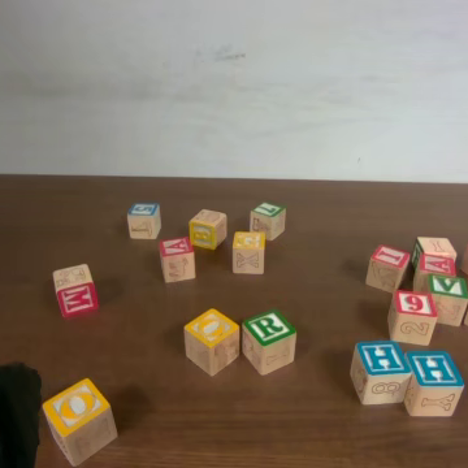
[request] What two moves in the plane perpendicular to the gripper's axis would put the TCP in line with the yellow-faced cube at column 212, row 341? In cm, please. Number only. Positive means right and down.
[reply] -2.4, 13.0
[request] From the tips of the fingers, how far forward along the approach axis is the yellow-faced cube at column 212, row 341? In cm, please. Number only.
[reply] 16.8
